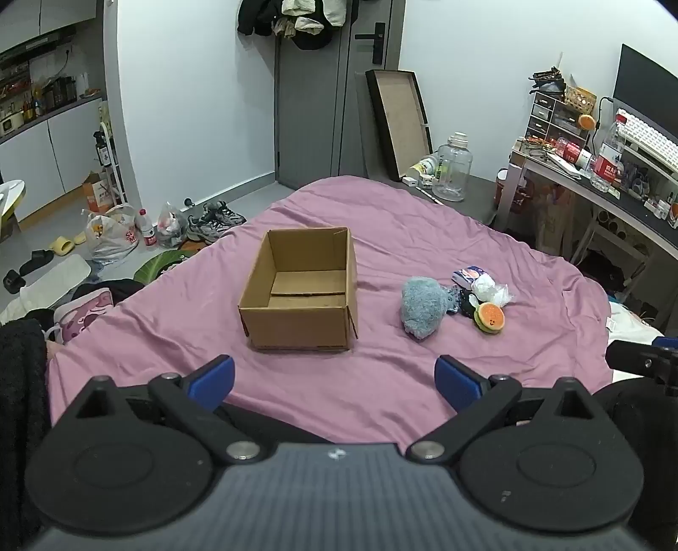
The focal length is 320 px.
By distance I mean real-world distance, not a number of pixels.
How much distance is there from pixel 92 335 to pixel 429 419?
0.58 metres

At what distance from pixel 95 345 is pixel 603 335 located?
100.4cm

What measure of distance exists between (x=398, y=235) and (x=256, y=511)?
0.70 m

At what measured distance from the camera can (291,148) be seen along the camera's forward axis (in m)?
1.74

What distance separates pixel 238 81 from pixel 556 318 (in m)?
1.70

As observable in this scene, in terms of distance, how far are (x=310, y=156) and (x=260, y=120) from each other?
0.37 m

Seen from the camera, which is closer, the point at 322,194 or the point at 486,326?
the point at 486,326

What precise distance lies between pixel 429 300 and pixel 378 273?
0.17m

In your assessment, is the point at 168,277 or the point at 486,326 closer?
the point at 486,326

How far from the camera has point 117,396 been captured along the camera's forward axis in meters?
0.07

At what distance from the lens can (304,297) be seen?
54.8 centimetres

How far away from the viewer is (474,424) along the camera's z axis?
68 mm

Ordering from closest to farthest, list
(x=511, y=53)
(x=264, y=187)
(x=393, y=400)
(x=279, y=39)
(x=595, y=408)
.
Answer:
(x=595, y=408) < (x=393, y=400) < (x=511, y=53) < (x=279, y=39) < (x=264, y=187)

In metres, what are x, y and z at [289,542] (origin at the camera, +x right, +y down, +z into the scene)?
(-0.007, 0.040, 0.036)

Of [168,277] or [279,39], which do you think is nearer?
[168,277]

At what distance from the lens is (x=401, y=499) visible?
0.05 meters

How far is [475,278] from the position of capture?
0.57 meters

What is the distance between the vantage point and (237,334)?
48.6 centimetres

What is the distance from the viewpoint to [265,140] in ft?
5.63

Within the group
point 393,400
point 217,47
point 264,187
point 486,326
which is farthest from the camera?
point 264,187

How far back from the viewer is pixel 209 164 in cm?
148.8

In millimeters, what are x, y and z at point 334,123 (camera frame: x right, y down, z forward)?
(-10, -818, 1468)

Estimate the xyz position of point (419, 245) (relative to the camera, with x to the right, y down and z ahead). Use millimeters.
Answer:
(186, -87, 691)
